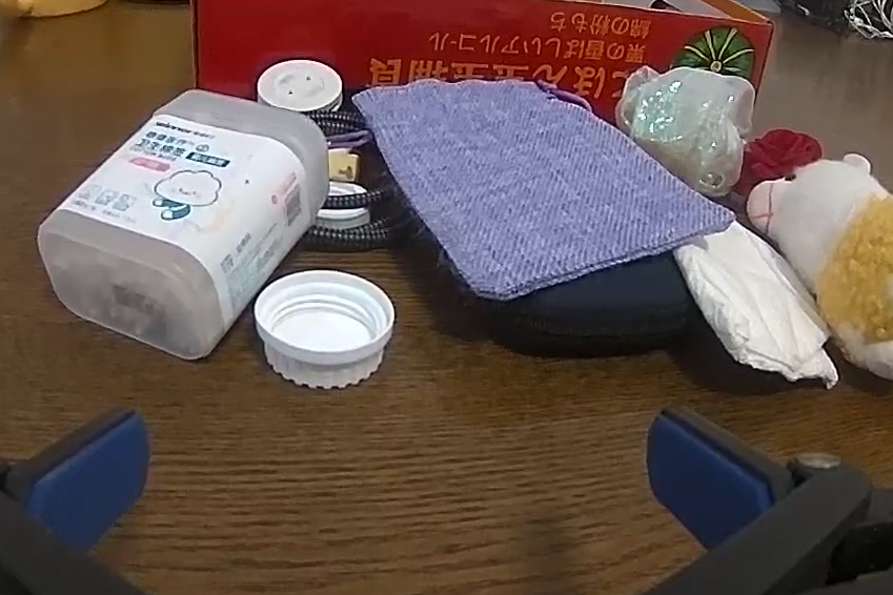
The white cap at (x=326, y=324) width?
4.0cm
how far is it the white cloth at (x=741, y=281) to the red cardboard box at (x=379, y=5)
22.2cm
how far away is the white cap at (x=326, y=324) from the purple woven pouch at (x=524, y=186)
9.1cm
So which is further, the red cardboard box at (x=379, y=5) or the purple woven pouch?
the red cardboard box
